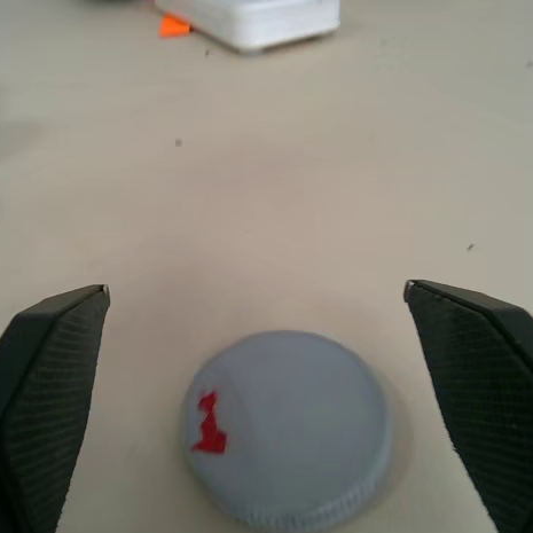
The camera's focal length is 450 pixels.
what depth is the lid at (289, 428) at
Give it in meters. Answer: 0.11
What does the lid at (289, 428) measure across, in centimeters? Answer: 5
